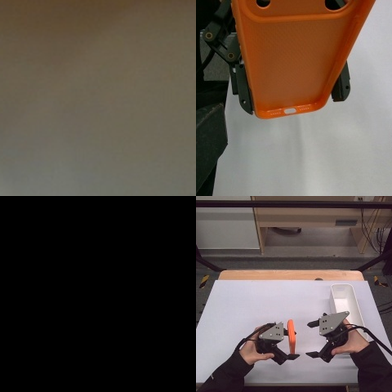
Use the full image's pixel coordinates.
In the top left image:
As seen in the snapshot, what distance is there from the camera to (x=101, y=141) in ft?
0.178

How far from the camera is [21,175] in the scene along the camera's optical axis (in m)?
0.058

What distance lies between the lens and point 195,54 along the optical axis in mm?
45

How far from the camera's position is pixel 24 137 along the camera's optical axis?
5.2 centimetres

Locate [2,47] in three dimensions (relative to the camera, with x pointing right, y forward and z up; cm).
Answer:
(-1.2, 4.0, 0.6)

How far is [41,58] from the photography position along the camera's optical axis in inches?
1.63

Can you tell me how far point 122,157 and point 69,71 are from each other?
22 millimetres

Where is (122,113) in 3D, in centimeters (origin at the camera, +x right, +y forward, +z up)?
(0.3, 5.1, -0.2)

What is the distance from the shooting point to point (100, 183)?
2.48 inches

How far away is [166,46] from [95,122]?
15 millimetres

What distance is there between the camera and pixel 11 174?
0.058 m

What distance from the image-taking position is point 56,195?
0.064 metres

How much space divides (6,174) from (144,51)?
33 mm
